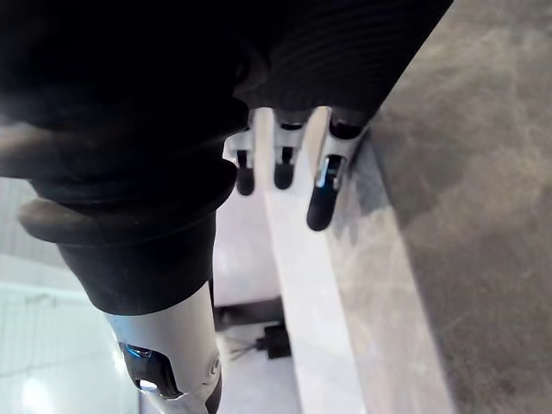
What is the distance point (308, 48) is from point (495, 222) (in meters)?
0.075

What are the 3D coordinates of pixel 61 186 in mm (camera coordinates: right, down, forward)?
(-39, -6, 48)

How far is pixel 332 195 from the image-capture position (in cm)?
12.8

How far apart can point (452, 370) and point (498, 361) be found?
0.47 inches

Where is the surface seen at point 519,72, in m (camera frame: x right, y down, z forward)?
(0.086, -0.050, 0.086)

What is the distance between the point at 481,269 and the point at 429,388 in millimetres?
43

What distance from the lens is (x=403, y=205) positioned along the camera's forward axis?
9.1 centimetres

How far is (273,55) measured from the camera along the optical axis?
0.062 meters

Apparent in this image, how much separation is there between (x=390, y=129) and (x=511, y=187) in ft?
0.139

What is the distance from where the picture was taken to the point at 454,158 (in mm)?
87

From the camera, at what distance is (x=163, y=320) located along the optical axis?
0.072 m

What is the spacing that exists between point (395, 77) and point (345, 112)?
0.019 meters

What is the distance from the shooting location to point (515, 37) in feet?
0.291

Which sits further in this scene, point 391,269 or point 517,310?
point 391,269

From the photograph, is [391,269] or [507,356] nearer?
[507,356]

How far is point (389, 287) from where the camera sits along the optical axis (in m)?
0.101

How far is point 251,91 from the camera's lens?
75 mm

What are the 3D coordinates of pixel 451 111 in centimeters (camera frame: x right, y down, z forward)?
(6.5, -3.7, 9.1)

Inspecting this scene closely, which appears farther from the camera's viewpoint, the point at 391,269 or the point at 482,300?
the point at 391,269

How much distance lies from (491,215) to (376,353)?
0.254ft

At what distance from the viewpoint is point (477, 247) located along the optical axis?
3.10 inches
